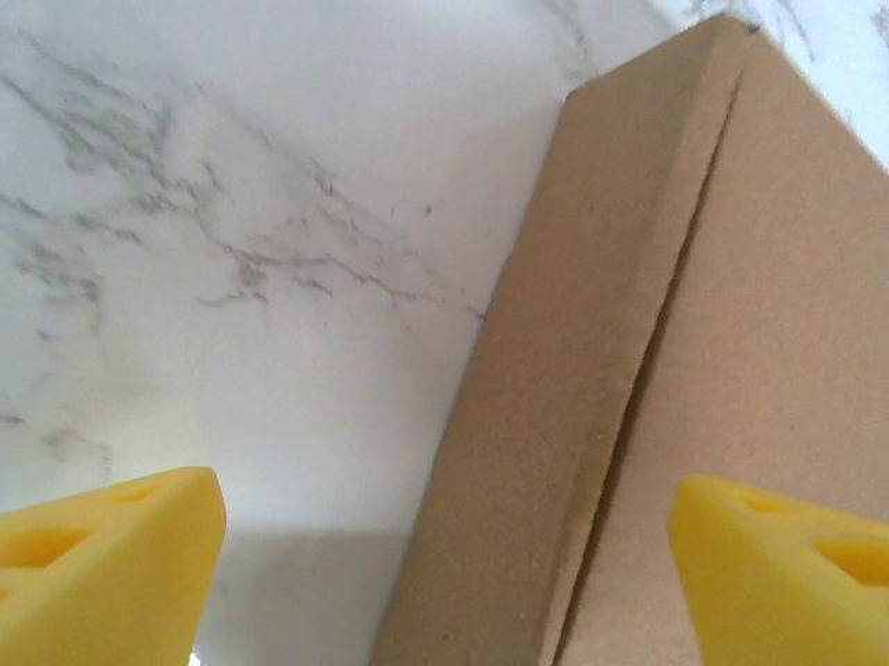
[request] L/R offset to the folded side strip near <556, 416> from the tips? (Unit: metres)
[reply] It's 0.021m to the right.
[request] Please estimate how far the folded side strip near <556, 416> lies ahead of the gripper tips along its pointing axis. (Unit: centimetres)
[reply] 1.8cm more.
